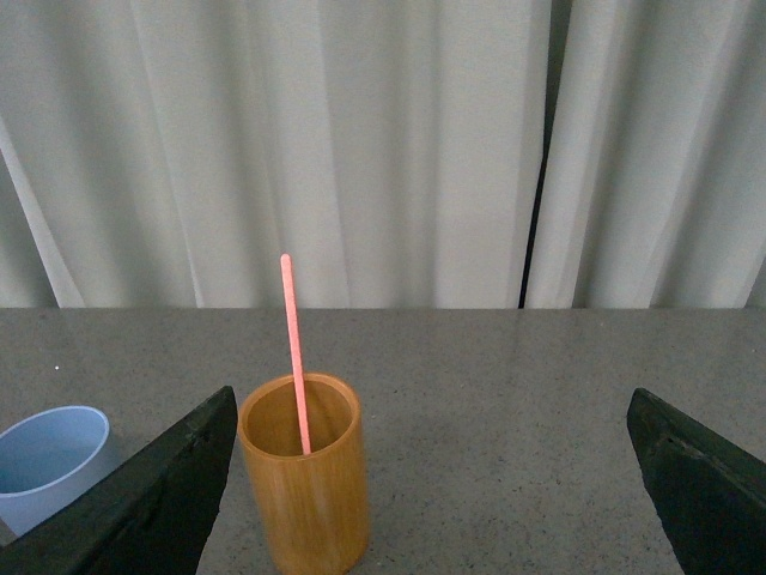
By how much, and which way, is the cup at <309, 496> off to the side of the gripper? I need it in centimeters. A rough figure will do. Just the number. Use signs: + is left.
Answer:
5
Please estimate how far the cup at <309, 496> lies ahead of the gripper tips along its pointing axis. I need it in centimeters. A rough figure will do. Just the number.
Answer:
11
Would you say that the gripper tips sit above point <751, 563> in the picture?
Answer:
yes
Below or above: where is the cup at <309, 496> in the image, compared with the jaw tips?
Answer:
below
